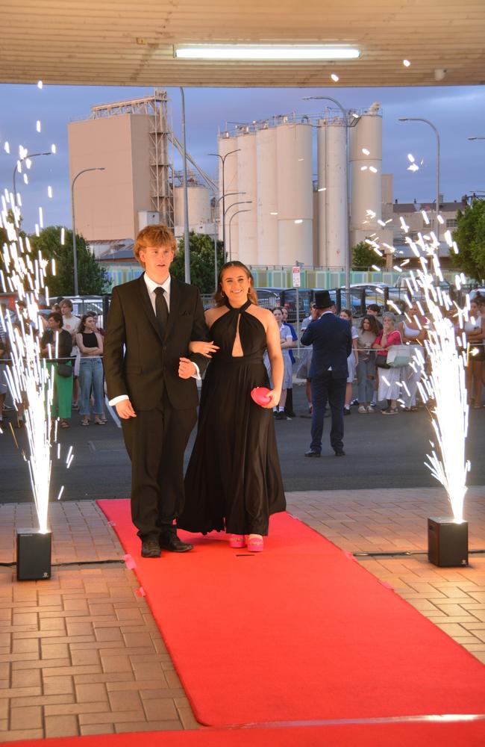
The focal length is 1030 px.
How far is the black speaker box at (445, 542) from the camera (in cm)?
693.0
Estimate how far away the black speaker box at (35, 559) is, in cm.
660.5
